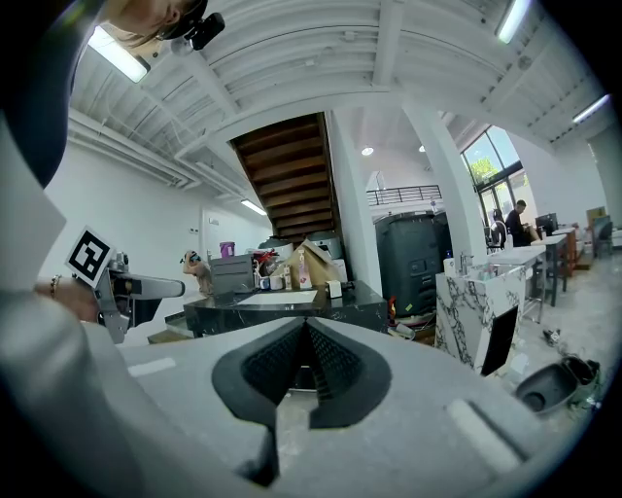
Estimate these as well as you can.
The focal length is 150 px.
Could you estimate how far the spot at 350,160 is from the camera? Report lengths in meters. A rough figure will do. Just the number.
1.2

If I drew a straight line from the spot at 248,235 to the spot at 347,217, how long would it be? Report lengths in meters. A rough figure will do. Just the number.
3.2

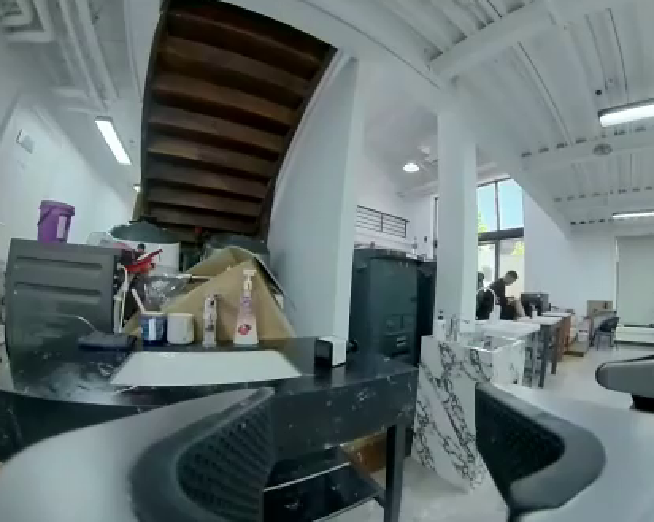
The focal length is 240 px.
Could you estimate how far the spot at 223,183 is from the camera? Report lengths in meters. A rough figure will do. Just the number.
2.3

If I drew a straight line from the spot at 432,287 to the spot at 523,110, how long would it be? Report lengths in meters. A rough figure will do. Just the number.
2.0

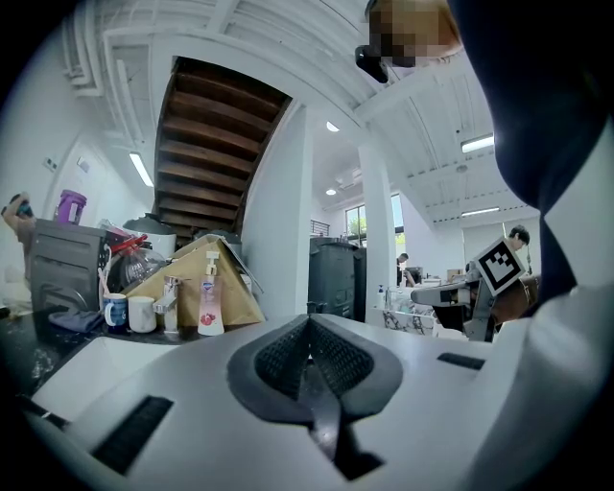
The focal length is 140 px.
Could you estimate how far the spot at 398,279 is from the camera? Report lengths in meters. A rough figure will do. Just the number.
1.8

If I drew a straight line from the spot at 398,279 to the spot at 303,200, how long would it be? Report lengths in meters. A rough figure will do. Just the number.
1.7

